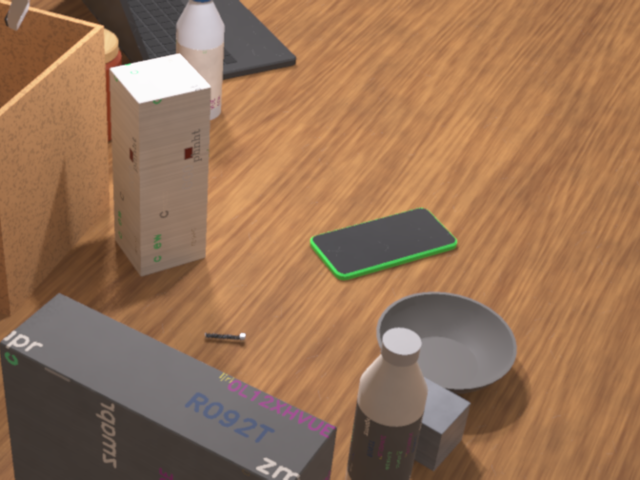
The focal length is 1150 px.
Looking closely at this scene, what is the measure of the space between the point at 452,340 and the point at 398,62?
21.82 inches

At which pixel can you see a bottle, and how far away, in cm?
[389, 411], 89.4 cm

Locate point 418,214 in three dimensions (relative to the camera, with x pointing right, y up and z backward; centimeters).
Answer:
(11.0, 2.8, -128.0)

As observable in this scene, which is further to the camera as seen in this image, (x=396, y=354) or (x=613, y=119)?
(x=613, y=119)

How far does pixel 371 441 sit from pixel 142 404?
0.356 metres

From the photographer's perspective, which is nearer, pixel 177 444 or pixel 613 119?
pixel 177 444

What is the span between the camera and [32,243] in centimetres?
110.7

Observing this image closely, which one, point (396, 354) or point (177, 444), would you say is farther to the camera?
point (396, 354)

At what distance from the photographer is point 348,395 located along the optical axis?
106.2 cm

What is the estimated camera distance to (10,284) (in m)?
1.086

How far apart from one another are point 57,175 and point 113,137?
6.6 cm

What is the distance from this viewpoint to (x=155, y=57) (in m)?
1.493

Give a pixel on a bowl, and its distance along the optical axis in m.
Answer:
(453,339), 1.129 m

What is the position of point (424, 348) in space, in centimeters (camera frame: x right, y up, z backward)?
(10.1, -10.5, -111.6)

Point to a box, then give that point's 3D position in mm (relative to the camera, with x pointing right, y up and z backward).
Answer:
[160, 162], at (-153, 74, -1094)

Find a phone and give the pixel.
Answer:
(382,243)

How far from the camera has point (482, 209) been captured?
1.313m

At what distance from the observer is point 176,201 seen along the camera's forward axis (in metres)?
1.134

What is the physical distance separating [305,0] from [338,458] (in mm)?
876

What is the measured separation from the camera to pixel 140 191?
43.38 inches

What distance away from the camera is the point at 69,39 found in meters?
1.139
